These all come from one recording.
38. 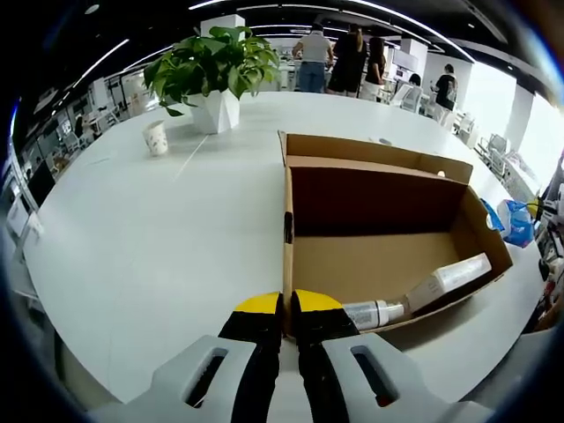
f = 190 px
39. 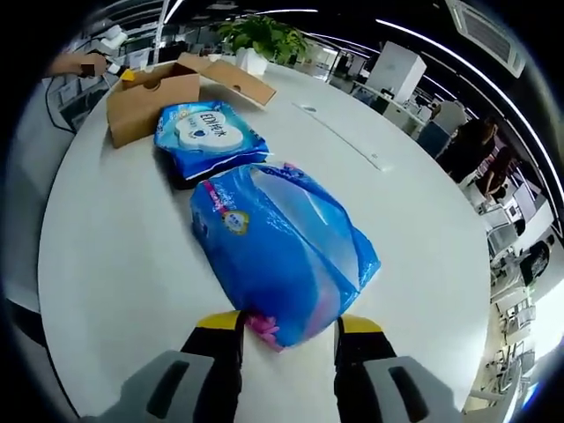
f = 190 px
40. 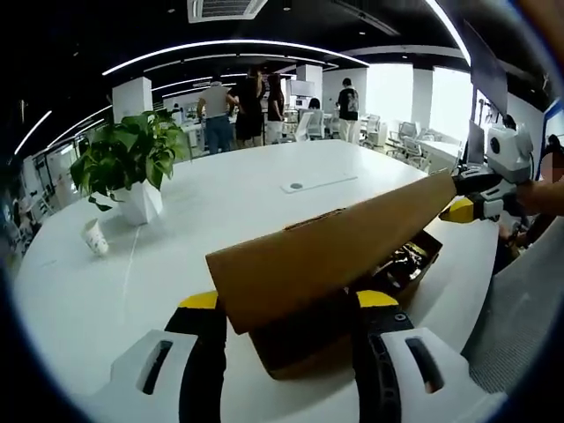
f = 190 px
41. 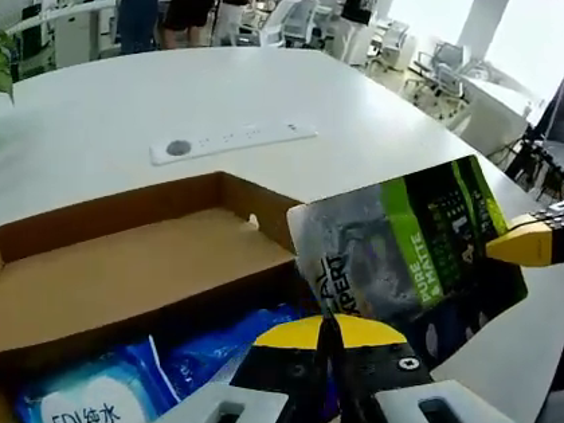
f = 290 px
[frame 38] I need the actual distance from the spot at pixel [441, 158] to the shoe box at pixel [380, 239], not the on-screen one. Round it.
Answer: Roughly 0.22 meters
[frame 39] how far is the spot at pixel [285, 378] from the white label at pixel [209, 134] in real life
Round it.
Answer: Roughly 0.24 meters
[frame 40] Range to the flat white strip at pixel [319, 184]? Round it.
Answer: Roughly 0.60 meters
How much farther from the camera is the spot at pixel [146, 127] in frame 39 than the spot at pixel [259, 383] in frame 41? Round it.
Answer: 0.13 meters
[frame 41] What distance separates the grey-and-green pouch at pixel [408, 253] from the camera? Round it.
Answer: Roughly 0.14 meters
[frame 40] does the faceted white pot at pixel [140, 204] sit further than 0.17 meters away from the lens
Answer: Yep
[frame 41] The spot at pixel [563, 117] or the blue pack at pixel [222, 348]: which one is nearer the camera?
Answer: The blue pack at pixel [222, 348]
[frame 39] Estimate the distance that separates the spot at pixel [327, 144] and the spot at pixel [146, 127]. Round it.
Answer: Roughly 0.31 meters
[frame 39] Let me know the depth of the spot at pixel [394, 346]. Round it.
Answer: Roughly 0.14 meters
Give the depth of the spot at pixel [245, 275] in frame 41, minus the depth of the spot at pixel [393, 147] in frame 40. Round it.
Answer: -3.81 meters
